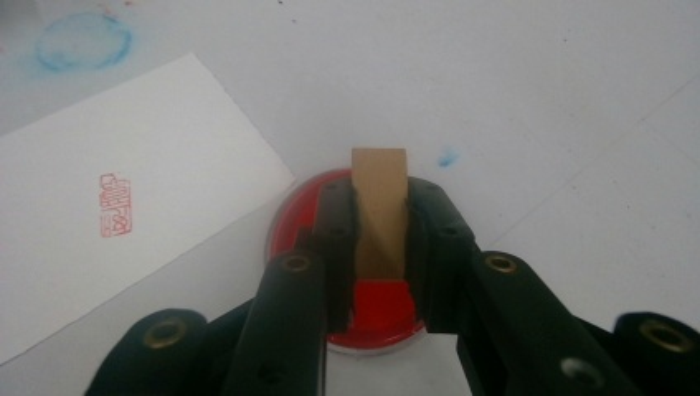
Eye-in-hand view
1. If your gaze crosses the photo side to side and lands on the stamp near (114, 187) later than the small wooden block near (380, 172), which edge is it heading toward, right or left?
Left.
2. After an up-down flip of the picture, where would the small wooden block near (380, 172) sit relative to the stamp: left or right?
Right.
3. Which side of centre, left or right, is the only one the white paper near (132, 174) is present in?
Left.
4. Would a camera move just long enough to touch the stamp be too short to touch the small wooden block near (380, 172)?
No.
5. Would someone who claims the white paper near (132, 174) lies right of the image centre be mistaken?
Yes.
